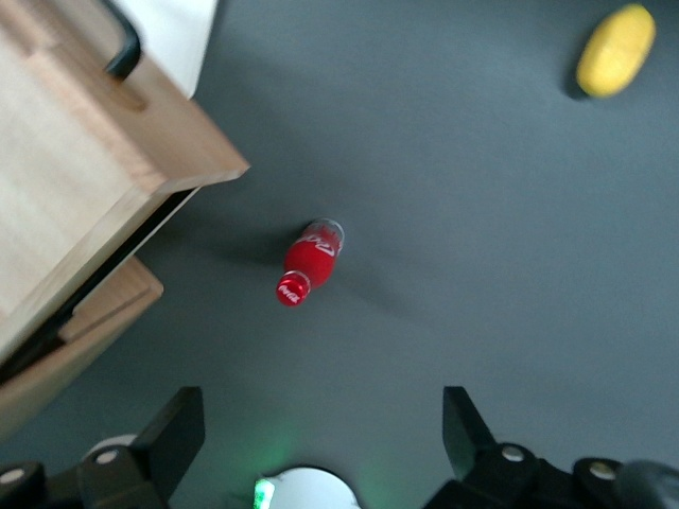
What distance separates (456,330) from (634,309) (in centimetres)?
23.4

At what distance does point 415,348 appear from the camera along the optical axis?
58.7 centimetres

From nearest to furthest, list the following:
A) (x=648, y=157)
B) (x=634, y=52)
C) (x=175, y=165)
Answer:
(x=175, y=165) < (x=634, y=52) < (x=648, y=157)

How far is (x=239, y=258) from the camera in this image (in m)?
0.57

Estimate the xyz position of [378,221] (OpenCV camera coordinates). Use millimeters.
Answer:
(44, -44, 534)

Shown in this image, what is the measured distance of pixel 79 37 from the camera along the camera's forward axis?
24.9 centimetres

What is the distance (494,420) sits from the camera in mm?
614

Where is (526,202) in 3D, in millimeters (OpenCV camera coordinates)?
(228, -66, 508)

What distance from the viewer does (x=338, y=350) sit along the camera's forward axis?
60.0 centimetres

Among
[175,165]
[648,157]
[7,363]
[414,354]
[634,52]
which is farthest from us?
[414,354]

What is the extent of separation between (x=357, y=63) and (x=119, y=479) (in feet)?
1.58

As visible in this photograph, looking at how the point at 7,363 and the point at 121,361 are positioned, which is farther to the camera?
the point at 121,361

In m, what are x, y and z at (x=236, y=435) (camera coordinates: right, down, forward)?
(-0.178, 0.298, 0.670)

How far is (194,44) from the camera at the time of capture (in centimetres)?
48.4

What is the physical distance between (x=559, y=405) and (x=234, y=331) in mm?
491

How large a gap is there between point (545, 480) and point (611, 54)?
1.554ft

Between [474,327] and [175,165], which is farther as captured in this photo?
[474,327]

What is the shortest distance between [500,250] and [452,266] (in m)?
0.06

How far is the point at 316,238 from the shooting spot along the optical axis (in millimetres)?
464

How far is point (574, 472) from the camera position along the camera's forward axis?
9.4cm

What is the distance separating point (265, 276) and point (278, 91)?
24.4 centimetres

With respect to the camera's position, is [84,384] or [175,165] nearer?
[175,165]

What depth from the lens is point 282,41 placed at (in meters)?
0.48
